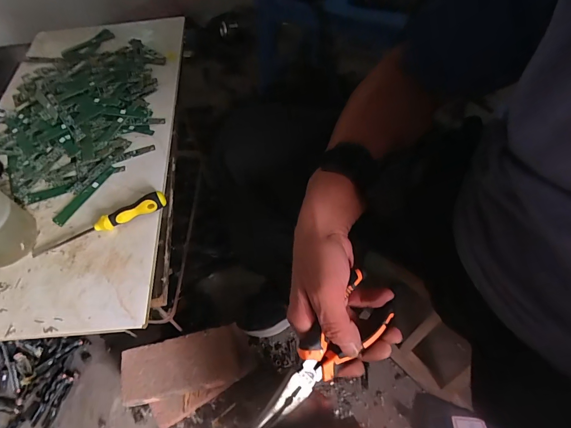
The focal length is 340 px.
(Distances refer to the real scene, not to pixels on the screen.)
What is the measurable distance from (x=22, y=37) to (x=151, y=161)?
934 mm

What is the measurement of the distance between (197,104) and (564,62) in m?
0.931

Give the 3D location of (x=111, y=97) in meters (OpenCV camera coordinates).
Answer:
(-0.256, -0.171, 0.476)

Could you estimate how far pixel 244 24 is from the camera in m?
1.049

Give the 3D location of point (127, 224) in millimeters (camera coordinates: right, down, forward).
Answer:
(-189, 13, 387)

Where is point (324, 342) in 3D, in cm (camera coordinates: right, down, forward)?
(3.1, 10.6, 27.9)

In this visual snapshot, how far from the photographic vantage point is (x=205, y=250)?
31.09 inches

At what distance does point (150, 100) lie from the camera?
1.643ft

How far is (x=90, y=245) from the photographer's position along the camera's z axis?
0.376 m

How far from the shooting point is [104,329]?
0.324 m

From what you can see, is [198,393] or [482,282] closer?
[482,282]

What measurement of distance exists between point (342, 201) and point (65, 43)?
0.619 m

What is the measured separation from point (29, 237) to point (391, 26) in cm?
66.6

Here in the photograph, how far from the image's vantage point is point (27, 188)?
41.3cm

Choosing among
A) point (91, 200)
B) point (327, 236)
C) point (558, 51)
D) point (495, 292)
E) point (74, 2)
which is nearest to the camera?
point (558, 51)

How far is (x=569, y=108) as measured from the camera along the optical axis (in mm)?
236

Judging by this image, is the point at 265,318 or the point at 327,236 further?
the point at 265,318

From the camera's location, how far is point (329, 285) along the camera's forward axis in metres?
0.267

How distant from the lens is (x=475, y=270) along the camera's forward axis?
1.191 ft

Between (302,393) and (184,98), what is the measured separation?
3.007 feet

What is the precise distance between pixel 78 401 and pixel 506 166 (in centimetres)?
82.8

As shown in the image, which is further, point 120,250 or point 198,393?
point 198,393

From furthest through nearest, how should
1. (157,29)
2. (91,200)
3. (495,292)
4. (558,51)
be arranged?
1. (157,29)
2. (91,200)
3. (495,292)
4. (558,51)
